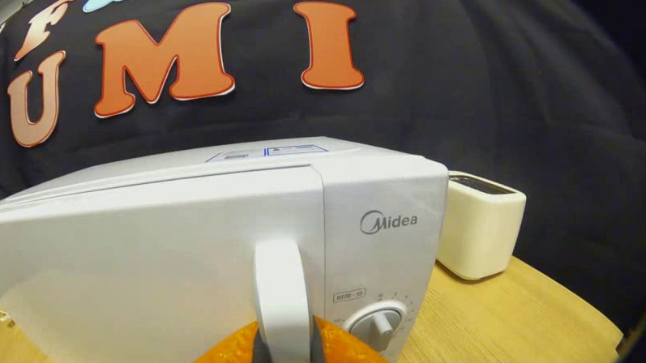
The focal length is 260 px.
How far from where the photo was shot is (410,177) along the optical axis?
124mm

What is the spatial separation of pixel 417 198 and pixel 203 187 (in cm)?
10.3

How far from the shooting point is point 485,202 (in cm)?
30.9

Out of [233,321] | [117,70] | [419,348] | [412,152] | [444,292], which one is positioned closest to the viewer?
[233,321]

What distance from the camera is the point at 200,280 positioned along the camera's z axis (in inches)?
4.21

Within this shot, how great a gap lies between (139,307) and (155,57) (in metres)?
0.593

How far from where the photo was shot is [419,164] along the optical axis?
13.4 cm

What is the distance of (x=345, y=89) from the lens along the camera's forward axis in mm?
576

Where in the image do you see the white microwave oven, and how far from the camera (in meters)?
(153, 261), 0.099 meters

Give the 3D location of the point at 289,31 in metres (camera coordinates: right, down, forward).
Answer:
(-0.058, -0.401, 0.507)

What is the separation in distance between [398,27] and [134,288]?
798 millimetres

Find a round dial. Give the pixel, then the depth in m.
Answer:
(377,320), 0.131 m

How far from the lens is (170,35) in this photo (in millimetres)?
432

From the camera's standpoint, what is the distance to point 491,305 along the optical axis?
281 millimetres

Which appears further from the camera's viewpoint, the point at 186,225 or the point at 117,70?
the point at 117,70

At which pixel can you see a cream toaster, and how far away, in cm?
(481, 224), 31.6 cm

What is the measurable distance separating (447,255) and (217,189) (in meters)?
0.387

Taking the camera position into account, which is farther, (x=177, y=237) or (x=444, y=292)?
(x=444, y=292)

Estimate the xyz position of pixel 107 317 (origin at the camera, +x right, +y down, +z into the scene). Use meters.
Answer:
(-0.133, 0.094, 0.098)

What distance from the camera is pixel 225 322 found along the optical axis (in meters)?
0.115
